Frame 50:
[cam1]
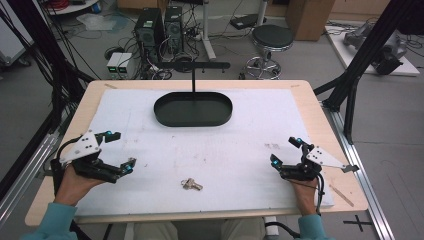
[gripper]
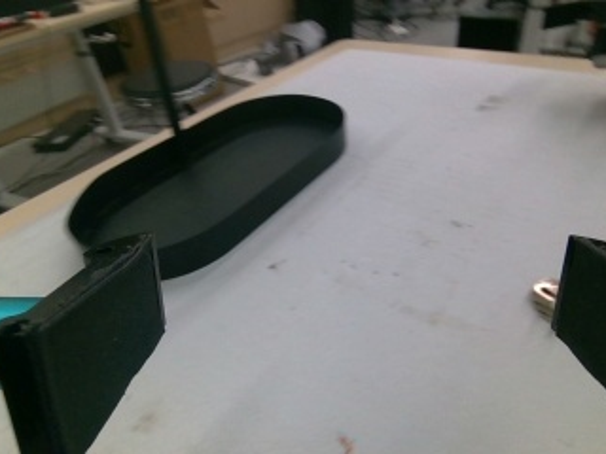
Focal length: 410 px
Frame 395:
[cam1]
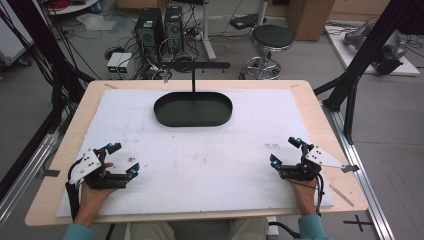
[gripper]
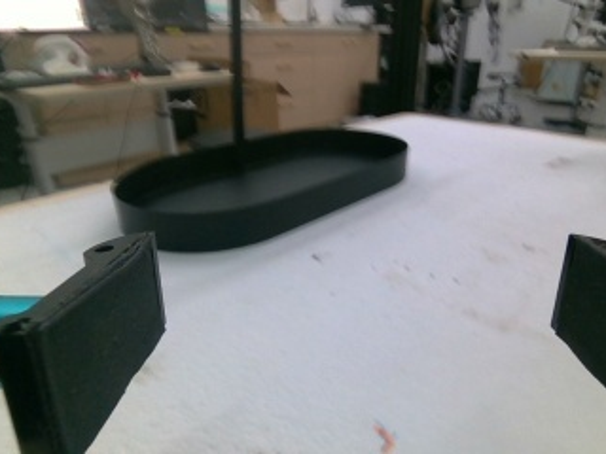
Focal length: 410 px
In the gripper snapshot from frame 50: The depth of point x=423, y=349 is 0.236 m.
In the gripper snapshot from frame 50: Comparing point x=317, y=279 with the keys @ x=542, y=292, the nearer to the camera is the keys @ x=542, y=292.
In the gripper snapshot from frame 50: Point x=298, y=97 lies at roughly 0.485 m from the camera.
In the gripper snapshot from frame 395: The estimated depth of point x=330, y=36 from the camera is 2.888 m.
